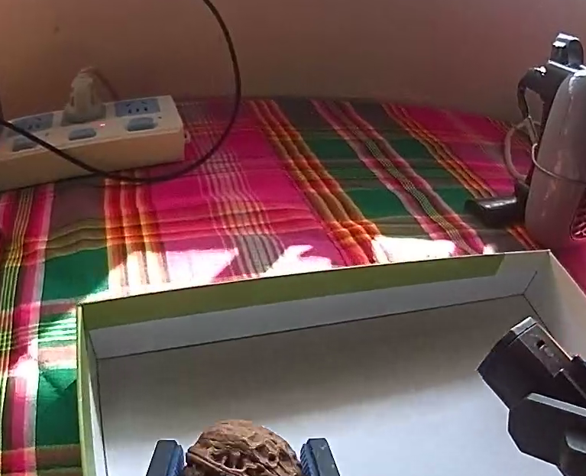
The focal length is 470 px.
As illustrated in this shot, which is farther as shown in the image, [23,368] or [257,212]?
[257,212]

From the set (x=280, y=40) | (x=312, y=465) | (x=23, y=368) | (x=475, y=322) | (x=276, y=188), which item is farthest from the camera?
(x=280, y=40)

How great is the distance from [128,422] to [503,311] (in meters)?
0.200

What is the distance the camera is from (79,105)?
0.311 meters

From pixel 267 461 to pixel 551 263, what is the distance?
0.683 ft

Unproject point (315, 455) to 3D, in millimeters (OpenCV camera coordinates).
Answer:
(6, 50, 101)

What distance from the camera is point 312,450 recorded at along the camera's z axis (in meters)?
0.104

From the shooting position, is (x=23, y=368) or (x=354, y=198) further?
(x=354, y=198)

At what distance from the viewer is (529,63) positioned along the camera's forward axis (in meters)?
0.494

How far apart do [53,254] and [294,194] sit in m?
0.154

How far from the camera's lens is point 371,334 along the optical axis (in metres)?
0.214

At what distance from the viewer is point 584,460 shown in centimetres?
9.6

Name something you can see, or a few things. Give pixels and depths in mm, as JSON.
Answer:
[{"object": "shallow white box", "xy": [392, 396], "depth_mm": 189}, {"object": "small grey heater", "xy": [584, 150], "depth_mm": 258}, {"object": "power strip", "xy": [25, 150], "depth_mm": 279}]

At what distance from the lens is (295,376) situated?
0.190 metres

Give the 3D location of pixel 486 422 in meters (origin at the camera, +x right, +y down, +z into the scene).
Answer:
(0.088, 0.077, 0.186)

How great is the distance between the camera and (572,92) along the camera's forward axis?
0.835 feet

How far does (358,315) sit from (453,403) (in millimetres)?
59

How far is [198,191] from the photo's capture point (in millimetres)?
297
